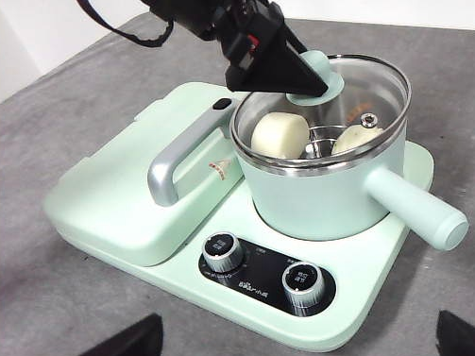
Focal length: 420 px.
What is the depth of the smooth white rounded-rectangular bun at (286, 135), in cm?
41.2
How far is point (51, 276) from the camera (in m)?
0.484
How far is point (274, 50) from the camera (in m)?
0.331
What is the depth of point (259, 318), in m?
0.342
